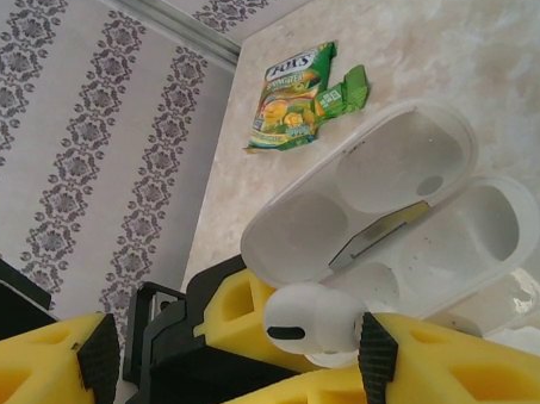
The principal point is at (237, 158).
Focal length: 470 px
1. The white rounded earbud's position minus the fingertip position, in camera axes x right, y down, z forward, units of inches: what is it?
(0.6, -0.1, 0.1)
